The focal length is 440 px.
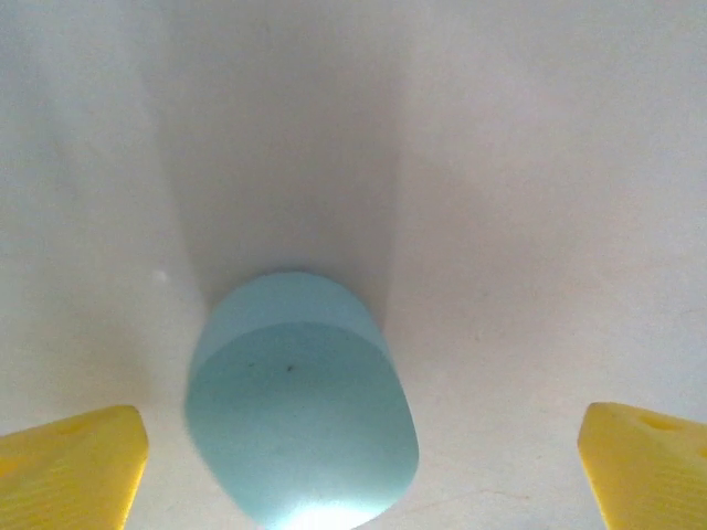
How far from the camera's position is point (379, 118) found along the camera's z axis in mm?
83

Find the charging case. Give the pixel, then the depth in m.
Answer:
(298, 409), 0.079 m

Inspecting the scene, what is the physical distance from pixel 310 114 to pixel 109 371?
0.233 feet

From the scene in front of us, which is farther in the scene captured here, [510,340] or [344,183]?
[510,340]

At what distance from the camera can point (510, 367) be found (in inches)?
4.72

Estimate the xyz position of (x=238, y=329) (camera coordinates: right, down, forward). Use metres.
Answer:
(-0.021, 0.012, 0.078)

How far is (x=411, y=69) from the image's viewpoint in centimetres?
8.0

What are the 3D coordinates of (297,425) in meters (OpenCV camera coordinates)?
(-0.011, 0.030, 0.080)

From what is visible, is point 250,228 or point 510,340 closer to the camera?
point 250,228

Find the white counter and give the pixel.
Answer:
[530,166]

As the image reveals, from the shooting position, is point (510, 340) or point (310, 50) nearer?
point (310, 50)

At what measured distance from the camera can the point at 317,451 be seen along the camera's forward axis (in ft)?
0.272

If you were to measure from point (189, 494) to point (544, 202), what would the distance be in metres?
0.118

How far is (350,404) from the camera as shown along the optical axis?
0.081m

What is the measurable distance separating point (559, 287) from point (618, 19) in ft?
0.198

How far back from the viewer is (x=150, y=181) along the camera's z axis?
0.080 meters

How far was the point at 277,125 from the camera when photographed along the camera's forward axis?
8.0 cm

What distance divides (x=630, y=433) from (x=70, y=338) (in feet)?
0.357

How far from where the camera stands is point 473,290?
10.6 centimetres
